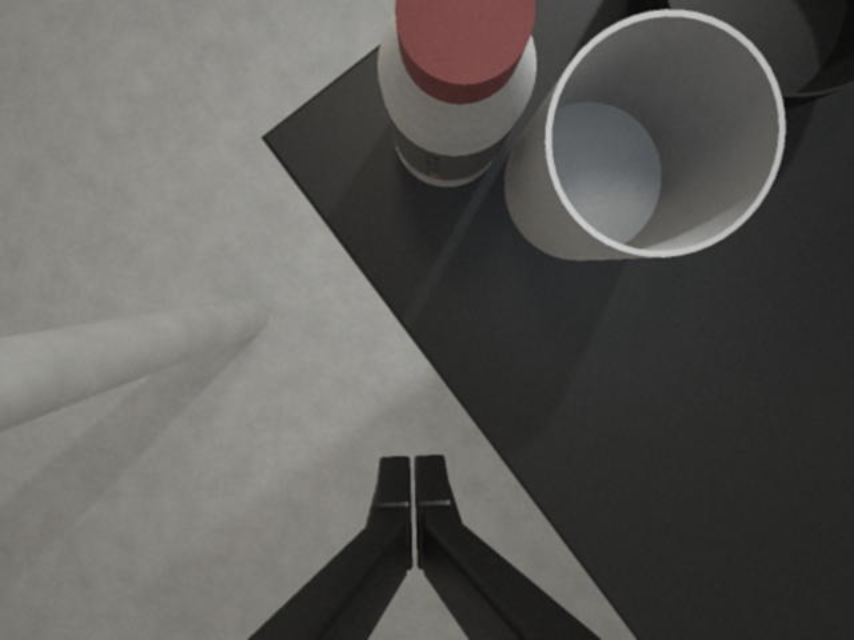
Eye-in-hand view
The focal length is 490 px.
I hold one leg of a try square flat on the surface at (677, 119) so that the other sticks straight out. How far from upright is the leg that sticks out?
90 degrees.
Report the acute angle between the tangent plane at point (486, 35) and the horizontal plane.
0 degrees.
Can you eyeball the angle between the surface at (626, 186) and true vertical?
90 degrees.
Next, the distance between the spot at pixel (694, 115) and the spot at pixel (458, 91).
10 centimetres.
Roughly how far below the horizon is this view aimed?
84 degrees.
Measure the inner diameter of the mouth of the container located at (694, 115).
6 centimetres.
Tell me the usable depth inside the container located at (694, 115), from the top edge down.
6 centimetres.
